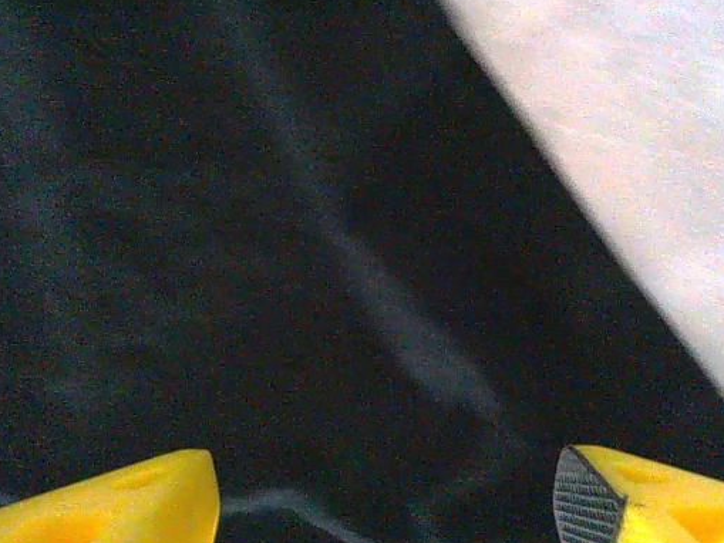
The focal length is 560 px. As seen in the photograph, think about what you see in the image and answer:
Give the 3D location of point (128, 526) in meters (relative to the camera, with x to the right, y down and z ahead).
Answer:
(-0.028, 0.030, 0.067)

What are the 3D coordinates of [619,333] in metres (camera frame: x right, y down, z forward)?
(0.064, 0.015, 0.137)

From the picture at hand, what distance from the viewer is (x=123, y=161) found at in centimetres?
15.6

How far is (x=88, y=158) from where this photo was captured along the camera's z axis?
0.518 feet

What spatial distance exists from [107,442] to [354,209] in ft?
0.354

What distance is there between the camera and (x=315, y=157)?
145 mm

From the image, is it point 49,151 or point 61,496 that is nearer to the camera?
point 61,496

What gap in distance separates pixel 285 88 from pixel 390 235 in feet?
0.151

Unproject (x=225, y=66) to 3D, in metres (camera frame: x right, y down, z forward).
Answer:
(-0.035, -0.053, 0.145)

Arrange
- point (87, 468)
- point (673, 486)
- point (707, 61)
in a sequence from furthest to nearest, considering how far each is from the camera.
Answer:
point (87, 468) → point (707, 61) → point (673, 486)

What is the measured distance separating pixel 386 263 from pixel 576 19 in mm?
73

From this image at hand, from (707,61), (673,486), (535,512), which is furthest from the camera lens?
(535,512)

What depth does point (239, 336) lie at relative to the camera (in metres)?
0.159

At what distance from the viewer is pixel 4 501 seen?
191mm

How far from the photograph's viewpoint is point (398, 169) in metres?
0.141

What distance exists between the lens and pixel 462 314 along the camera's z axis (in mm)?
145

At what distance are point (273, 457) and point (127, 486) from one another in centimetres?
9.0

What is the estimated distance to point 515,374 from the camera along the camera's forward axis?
14.5 centimetres

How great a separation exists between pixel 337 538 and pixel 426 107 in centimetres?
12.5

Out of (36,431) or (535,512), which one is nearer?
(535,512)

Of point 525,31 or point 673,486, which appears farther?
point 525,31

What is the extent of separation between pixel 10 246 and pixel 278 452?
0.332 ft

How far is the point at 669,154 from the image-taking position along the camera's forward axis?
0.127m
